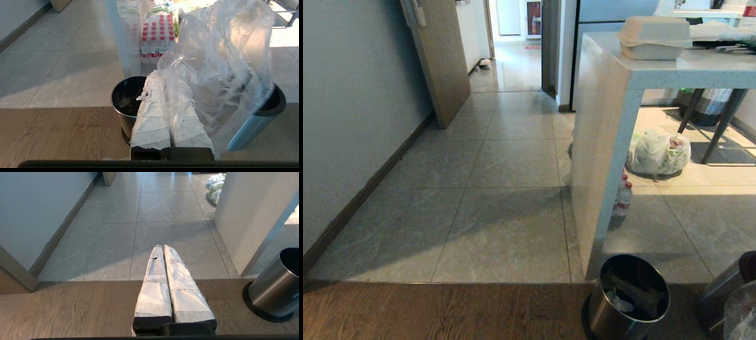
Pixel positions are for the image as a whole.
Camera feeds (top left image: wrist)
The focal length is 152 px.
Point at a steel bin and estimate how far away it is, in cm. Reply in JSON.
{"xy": [268, 116], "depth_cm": 49.4}
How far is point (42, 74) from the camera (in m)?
1.124
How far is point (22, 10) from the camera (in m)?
1.597
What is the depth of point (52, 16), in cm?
182.5
